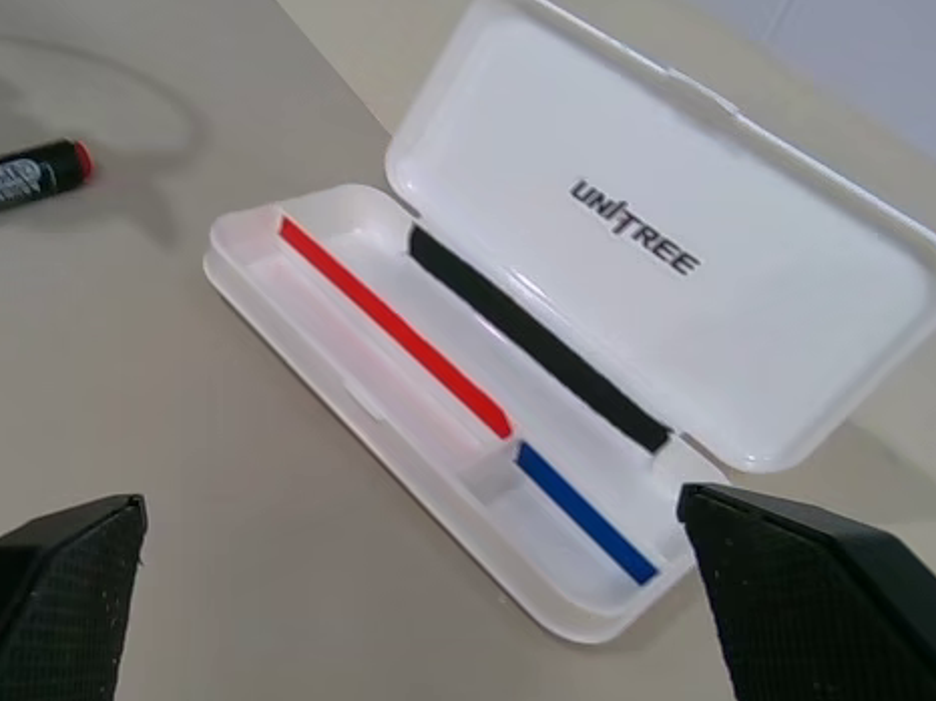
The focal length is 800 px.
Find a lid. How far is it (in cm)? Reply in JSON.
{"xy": [736, 286], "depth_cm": 27.2}
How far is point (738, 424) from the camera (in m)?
0.267
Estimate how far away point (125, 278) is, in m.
0.306
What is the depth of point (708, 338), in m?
0.277
